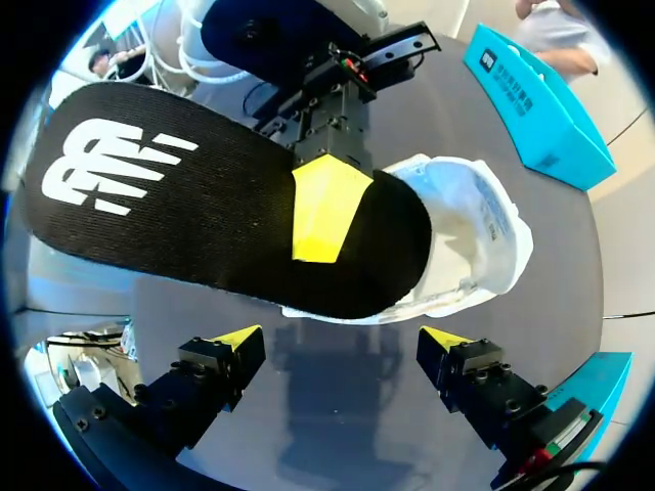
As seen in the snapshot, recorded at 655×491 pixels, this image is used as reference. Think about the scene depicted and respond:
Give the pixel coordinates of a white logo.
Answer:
[119,147]

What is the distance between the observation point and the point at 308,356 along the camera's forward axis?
20.1cm

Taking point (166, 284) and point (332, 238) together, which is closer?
point (332, 238)

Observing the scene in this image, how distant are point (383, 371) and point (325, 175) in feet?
0.67

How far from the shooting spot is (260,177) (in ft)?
0.22

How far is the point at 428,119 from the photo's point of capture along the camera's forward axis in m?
0.26

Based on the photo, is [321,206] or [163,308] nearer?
[321,206]

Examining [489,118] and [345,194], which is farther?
[489,118]

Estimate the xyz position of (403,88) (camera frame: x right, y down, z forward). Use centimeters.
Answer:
(10.6, -27.9, 27.9)

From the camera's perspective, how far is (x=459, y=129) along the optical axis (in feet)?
0.86

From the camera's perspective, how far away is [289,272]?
7.7 centimetres

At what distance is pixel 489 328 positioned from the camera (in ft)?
0.67

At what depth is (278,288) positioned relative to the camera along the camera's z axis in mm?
74

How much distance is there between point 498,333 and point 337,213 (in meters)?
0.26

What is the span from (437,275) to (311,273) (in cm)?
17.3

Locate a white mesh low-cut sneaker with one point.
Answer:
[471, 235]

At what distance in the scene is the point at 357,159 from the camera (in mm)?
76

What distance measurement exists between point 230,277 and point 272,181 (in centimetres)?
3.6

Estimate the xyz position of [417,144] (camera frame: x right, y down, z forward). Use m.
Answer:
(0.101, -0.144, 0.252)
